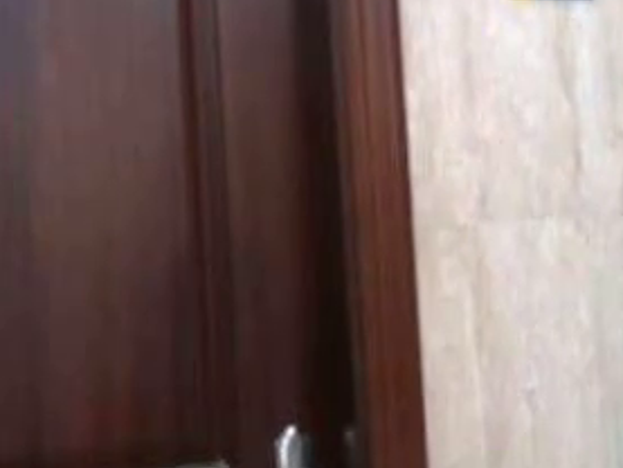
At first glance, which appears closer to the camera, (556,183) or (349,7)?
(349,7)

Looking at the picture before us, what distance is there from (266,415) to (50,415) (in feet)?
0.821

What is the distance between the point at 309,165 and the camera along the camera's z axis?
91.1 cm

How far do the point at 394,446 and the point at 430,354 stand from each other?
9.6 cm

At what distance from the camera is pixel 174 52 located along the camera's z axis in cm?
88.5

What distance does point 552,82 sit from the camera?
3.057 feet

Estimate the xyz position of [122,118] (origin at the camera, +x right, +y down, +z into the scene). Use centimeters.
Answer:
(-22.2, -10.2, 85.5)

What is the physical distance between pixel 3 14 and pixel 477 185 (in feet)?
1.859

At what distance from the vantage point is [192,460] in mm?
829

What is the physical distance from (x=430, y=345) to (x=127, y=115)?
404mm

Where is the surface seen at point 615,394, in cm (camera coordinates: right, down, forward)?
(36.3, 14.7, 90.7)

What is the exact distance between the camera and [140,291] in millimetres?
835

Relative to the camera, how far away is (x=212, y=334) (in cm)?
85.5

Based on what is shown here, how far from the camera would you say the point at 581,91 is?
94.4 centimetres

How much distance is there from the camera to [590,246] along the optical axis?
3.020ft

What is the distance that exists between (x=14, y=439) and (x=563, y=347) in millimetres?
639

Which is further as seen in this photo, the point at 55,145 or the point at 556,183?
the point at 556,183

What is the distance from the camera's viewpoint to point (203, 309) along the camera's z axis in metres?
0.856

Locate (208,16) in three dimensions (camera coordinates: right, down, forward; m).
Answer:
(-0.127, -0.196, 0.904)

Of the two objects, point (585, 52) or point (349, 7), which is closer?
point (349, 7)

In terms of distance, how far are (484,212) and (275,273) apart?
0.819 ft
